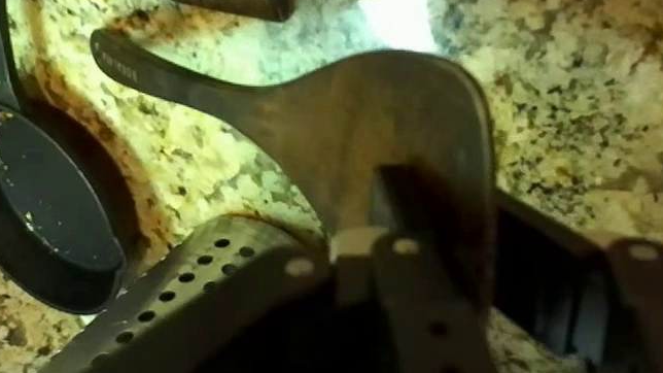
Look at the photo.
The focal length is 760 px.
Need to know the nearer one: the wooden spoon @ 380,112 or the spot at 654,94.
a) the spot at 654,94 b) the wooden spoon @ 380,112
b
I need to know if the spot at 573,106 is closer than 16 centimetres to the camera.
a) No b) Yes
a
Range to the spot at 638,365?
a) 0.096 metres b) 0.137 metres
a
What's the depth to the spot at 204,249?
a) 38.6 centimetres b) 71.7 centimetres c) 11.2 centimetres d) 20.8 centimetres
a
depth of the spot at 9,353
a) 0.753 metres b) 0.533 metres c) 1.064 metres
b
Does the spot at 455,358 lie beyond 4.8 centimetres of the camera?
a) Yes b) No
a
